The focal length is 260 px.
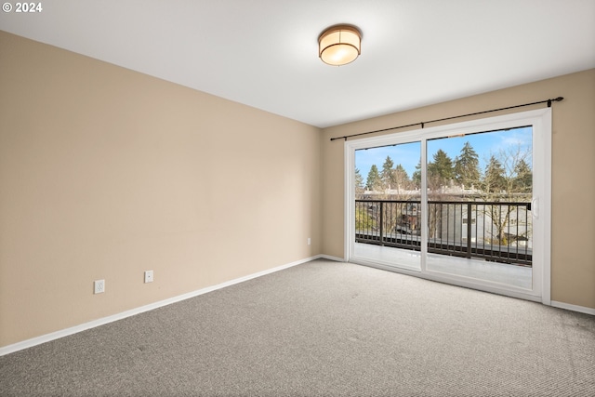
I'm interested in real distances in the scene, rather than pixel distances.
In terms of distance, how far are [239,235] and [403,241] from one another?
11.0 ft

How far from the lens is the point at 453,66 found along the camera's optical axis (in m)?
2.54

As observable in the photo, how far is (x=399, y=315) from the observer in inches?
101

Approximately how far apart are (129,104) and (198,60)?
828 millimetres

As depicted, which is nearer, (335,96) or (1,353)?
(1,353)

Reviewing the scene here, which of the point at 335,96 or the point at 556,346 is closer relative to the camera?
the point at 556,346

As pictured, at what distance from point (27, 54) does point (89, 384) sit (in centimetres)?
247

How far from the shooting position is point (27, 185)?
2.07 m

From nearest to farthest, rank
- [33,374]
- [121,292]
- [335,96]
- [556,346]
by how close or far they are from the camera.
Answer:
[33,374], [556,346], [121,292], [335,96]

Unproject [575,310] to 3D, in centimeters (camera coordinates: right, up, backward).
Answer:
(283, -114, -268)

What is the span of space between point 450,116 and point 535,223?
62.9 inches

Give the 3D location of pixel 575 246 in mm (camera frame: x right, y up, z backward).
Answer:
(2832, -493, -2684)

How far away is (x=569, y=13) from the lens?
1.80 metres

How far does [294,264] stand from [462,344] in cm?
268

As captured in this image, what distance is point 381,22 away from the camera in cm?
190

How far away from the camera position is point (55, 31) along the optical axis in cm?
199

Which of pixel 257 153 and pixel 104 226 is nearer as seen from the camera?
pixel 104 226

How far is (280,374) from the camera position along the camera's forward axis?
5.66ft

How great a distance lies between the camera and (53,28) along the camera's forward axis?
1959mm

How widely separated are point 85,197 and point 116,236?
0.44 m

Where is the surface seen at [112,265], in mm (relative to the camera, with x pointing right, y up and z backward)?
(-1745, -633, -2486)

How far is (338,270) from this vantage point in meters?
4.12

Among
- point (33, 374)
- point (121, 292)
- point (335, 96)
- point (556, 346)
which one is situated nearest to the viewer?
point (33, 374)
